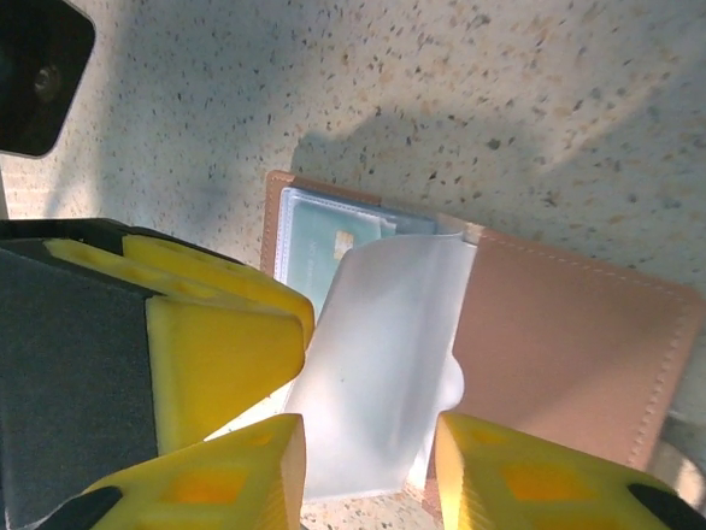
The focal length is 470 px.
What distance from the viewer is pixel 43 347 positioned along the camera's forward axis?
3.76 inches

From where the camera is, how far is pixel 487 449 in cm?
7.3

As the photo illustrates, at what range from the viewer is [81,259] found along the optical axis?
10.5cm

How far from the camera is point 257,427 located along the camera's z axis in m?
0.084

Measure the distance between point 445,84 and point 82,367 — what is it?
5.00 inches

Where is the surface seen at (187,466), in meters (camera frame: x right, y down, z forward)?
(-0.025, 0.030, 0.071)

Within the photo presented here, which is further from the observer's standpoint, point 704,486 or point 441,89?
point 441,89

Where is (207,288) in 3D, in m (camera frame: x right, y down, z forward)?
(-0.035, 0.006, 0.115)

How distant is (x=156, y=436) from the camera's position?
0.320 feet

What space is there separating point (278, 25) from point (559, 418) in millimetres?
179

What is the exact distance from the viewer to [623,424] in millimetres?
126

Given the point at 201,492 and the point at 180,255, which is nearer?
the point at 201,492

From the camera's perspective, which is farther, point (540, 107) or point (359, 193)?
point (359, 193)

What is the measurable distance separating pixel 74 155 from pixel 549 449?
1.227ft

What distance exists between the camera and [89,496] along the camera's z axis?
0.205 feet

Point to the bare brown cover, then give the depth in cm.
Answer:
(566, 343), 13.1 cm

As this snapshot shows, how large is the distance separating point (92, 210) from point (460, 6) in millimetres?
295

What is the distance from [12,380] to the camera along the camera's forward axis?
0.316ft
